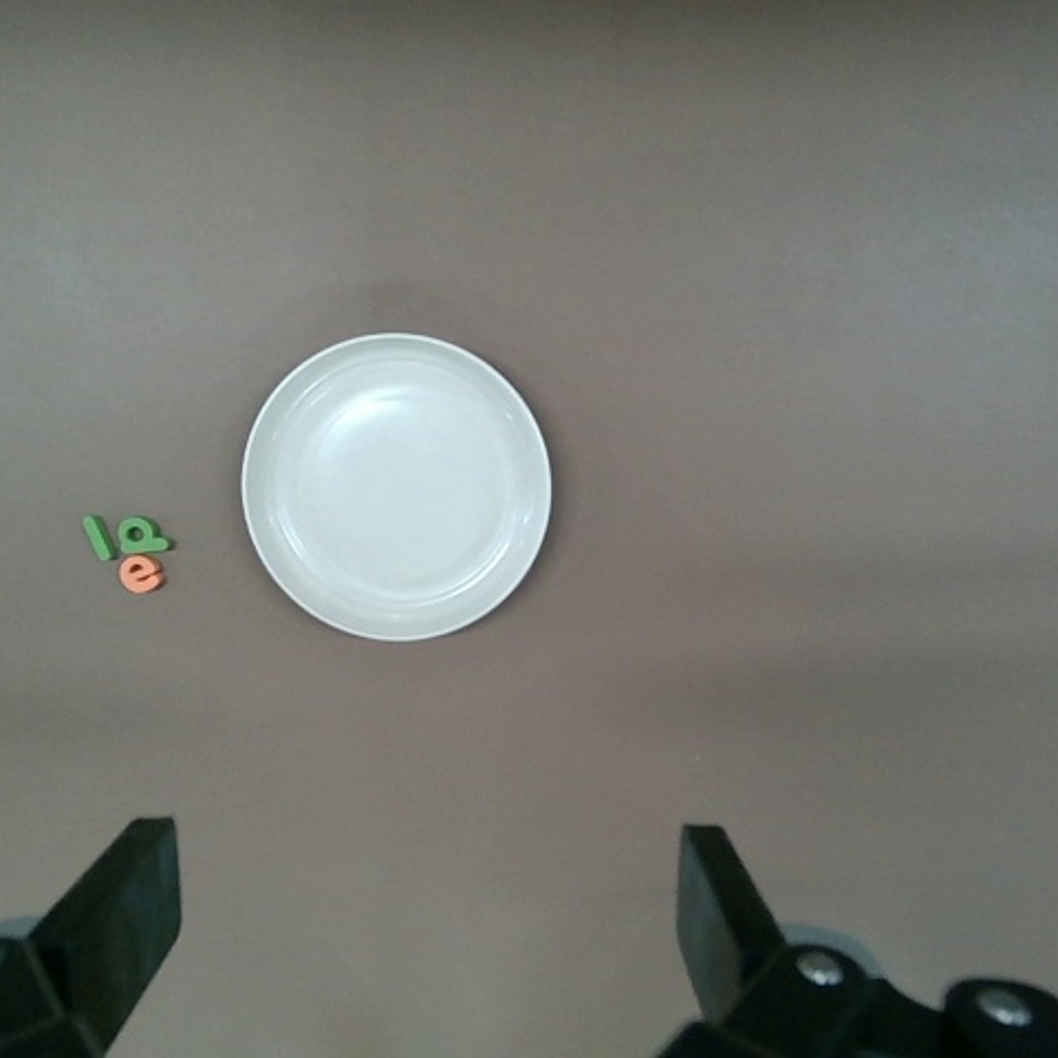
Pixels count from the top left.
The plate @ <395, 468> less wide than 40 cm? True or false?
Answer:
true
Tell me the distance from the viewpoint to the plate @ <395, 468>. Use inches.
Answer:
The plate @ <395, 468> has a depth from the camera of 22.3 in.
